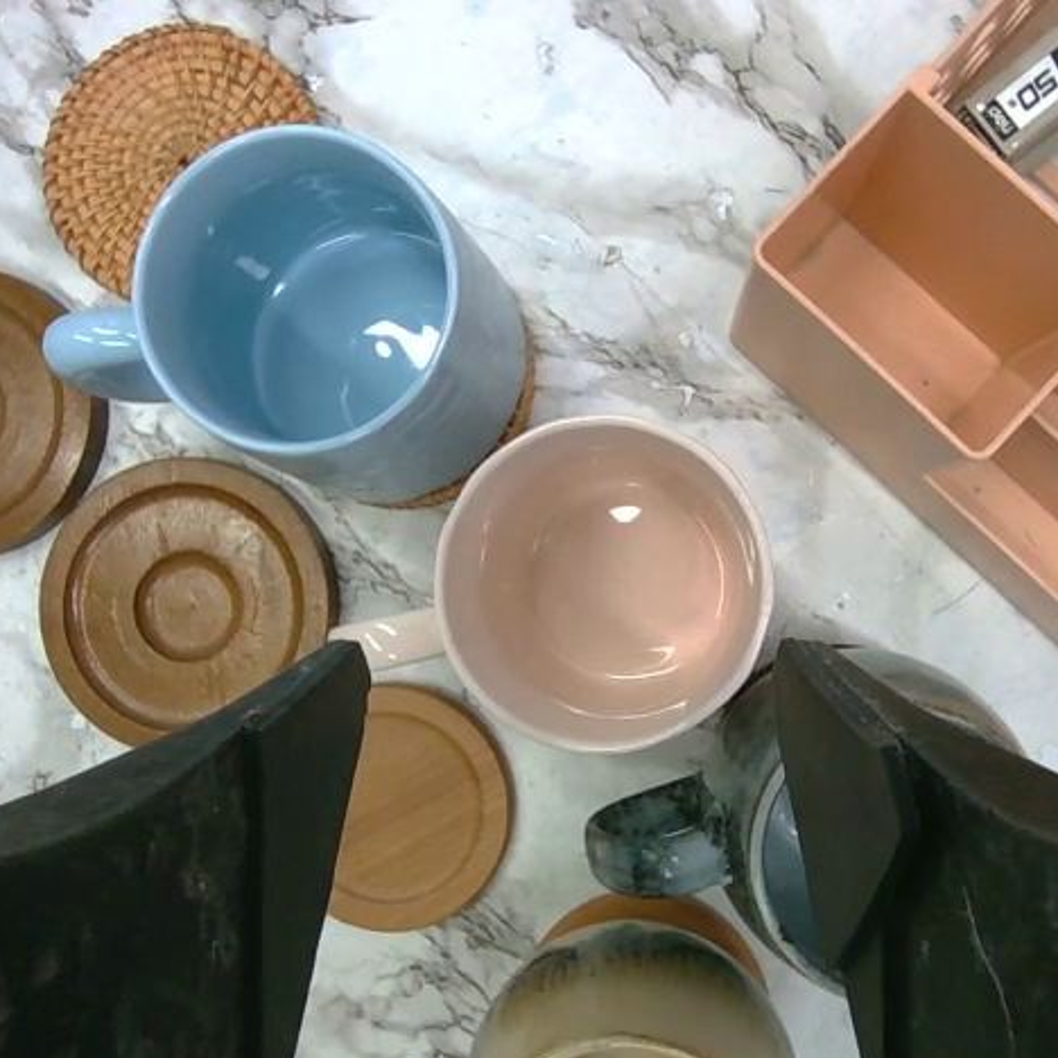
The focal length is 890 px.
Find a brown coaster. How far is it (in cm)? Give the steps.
Position in the image: (170, 91)
Opposite edges: (56, 229), (253, 46)
Size in the image = sqrt((253 - 56)**2 + (229 - 46)**2) = 269 px
Real size ~ 10.1 cm
Depth = focal length * real size / size in the image = 890 * 10.1 / 269 = 33.4 cm
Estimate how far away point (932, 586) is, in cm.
31.9
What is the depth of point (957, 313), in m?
0.31
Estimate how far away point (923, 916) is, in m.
0.08
